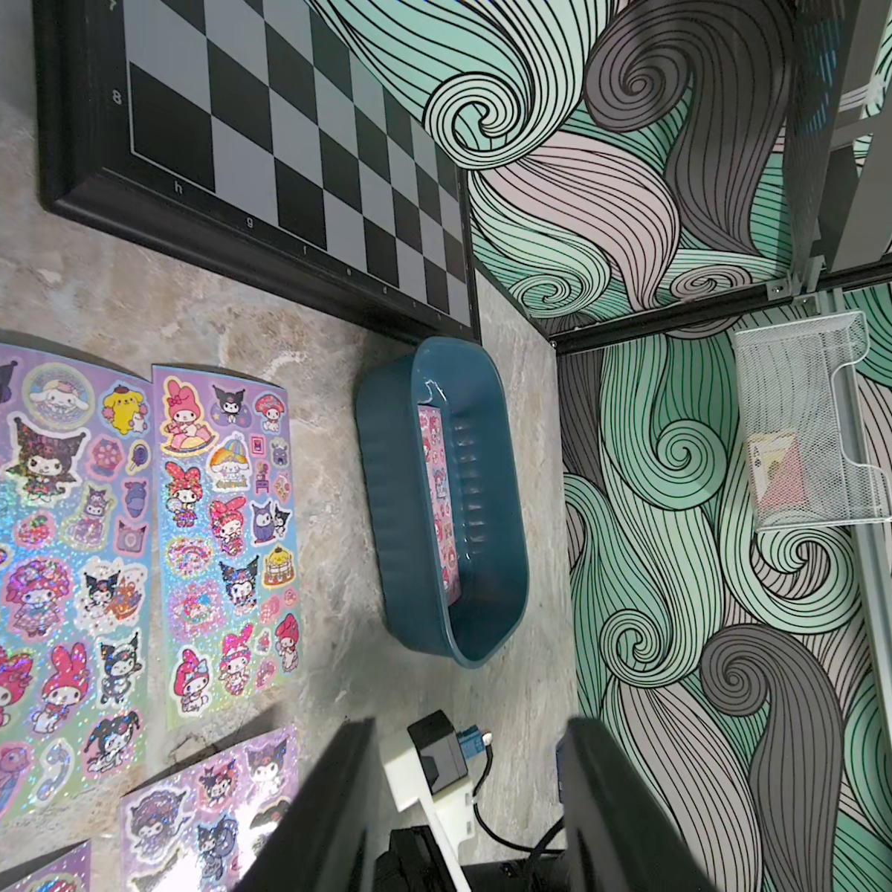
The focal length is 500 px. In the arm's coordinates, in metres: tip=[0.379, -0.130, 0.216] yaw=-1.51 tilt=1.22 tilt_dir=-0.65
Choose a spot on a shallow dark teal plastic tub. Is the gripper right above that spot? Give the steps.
Shallow dark teal plastic tub: pixel (449, 376)
Where the gripper would land: (6, 686)
Error right in the image ≈ 0.270 m
Error up in the image ≈ 0.234 m
Image right, in the arm's axes = (cos(yaw), sin(yaw)) = (cos(-1.51), sin(-1.51)) = (0.061, -0.998)
Image up, in the arm's axes = (-sin(yaw), cos(yaw)) = (0.998, 0.061)
Move = error right × image right + error up × image up = 0.270 × (0.061, -0.998) + 0.234 × (0.998, 0.061) = (0.250, -0.255) m
Target = tip + move = (0.379, -0.130) + (0.250, -0.255) = (0.629, -0.385) m
Distance to move = √(0.250² + (-0.255)²) = 0.357 m
Lined up (within 0.02 m)? 0.357 ≥ 0.02, so no
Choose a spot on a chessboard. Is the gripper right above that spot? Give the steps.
Chessboard: pixel (231, 146)
Where the gripper would land: (6, 686)
Error right in the image ≈ 0.023 m
Error up in the image ≈ 0.249 m
Image right, in the arm's axes = (cos(yaw), sin(yaw)) = (cos(-1.51), sin(-1.51)) = (0.061, -0.998)
Image up, in the arm's axes = (-sin(yaw), cos(yaw)) = (0.998, 0.061)
Move = error right × image right + error up × image up = 0.023 × (0.061, -0.998) + 0.249 × (0.998, 0.061) = (0.250, -0.008) m
Target = tip + move = (0.379, -0.130) + (0.250, -0.008) = (0.629, -0.138) m
Distance to move = √(0.250² + (-0.008)²) = 0.250 m
Lined up (within 0.02 m)? 0.250 ≥ 0.02, so no
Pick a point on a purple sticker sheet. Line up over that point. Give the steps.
Purple sticker sheet: pixel (201, 822)
Where the gripper would land: (6, 686)
Error right in the image ≈ 0.097 m
Error up in the image ≈ -0.067 m
Image right, in the arm's axes = (cos(yaw), sin(yaw)) = (cos(-1.51), sin(-1.51)) = (0.061, -0.998)
Image up, in the arm's axes = (-sin(yaw), cos(yaw)) = (0.998, 0.061)
Move = error right × image right + error up × image up = 0.097 × (0.061, -0.998) + (-0.067) × (0.998, 0.061) = (-0.061, -0.101) m
Target = tip + move = (0.379, -0.130) + (-0.061, -0.101) = (0.318, -0.231) m
Distance to move = √((-0.061)² + (-0.101)²) = 0.118 m
Lined up before moving (within 0.02 m)? 0.118 ≥ 0.02, so no
